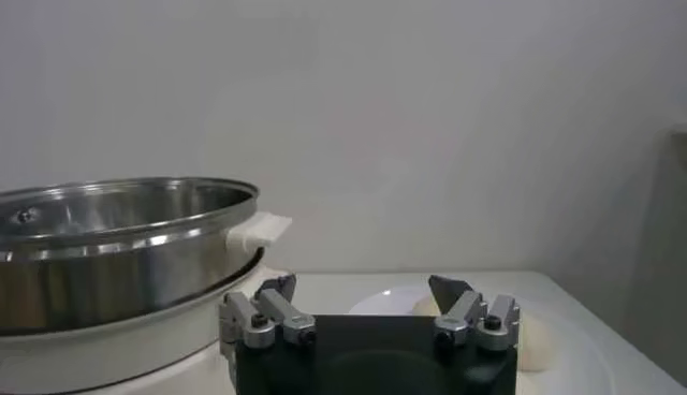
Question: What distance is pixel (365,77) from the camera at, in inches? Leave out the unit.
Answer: 24.9

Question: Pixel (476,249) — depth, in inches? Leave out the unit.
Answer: 27.4

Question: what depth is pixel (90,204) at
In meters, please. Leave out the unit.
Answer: 0.467

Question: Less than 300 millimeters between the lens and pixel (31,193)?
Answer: No

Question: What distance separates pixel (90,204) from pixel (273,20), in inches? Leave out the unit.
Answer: 16.5

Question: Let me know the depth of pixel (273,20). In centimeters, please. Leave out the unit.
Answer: 63.1

